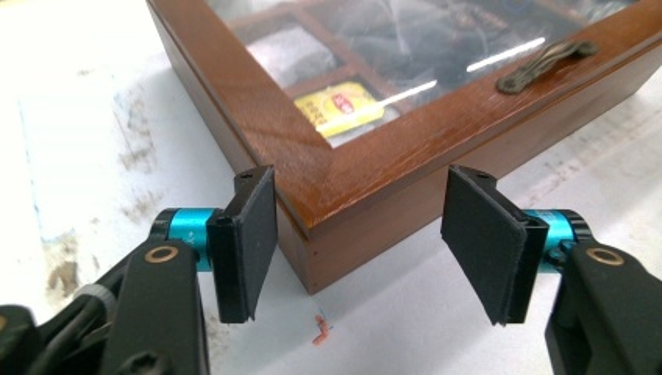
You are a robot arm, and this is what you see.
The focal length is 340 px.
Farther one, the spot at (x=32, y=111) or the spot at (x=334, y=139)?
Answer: spot at (x=32, y=111)
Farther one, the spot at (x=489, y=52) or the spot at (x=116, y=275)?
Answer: spot at (x=489, y=52)
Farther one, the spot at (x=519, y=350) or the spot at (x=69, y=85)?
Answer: spot at (x=69, y=85)
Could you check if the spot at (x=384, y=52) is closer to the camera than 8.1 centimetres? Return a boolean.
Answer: false
